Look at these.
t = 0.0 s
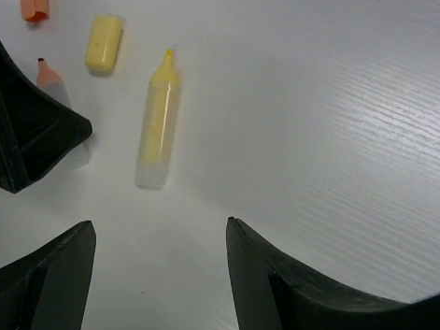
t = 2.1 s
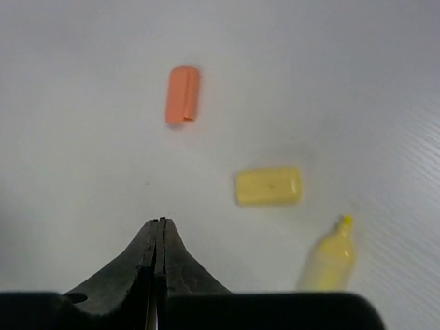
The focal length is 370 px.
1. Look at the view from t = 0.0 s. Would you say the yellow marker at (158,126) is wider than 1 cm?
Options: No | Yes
Yes
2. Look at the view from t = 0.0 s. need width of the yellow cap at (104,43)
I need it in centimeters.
2.4 cm
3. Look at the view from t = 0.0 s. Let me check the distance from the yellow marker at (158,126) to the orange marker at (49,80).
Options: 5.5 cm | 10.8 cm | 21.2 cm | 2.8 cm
10.8 cm
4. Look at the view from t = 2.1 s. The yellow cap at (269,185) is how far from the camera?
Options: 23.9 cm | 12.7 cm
23.9 cm
